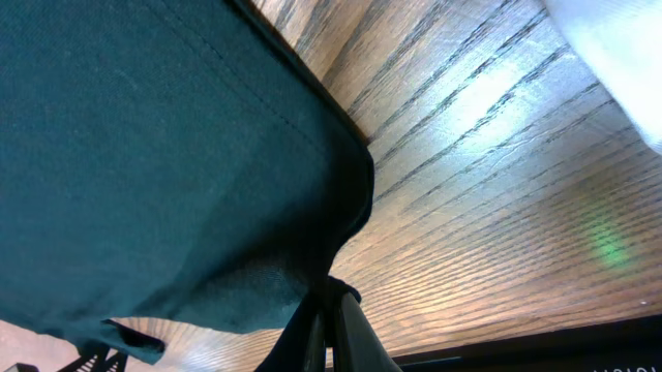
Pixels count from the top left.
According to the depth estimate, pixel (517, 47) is 7.6 cm from the camera.
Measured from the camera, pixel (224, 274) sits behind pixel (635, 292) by 4.9 cm.
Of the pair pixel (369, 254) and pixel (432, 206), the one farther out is pixel (369, 254).
